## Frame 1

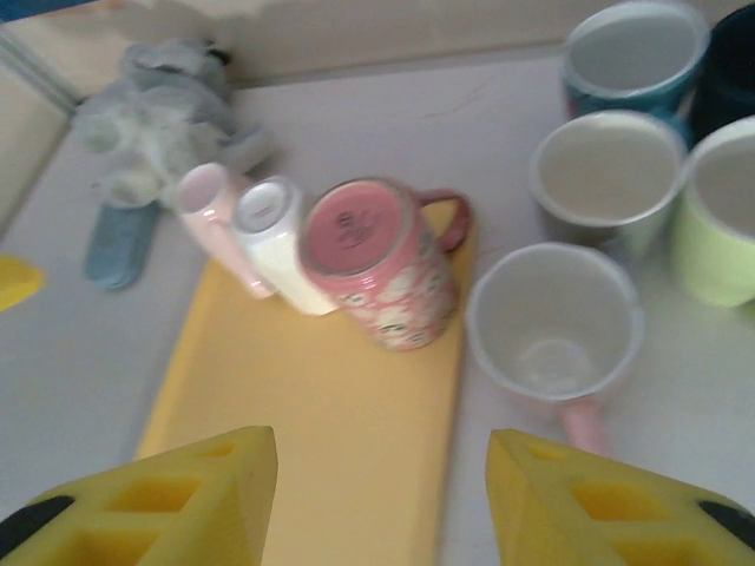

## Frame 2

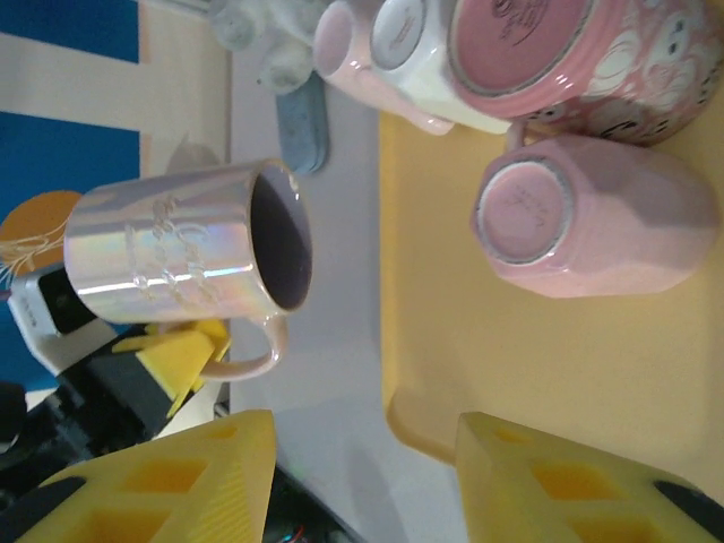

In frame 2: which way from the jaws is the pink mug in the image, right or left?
right
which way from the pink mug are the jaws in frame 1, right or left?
right
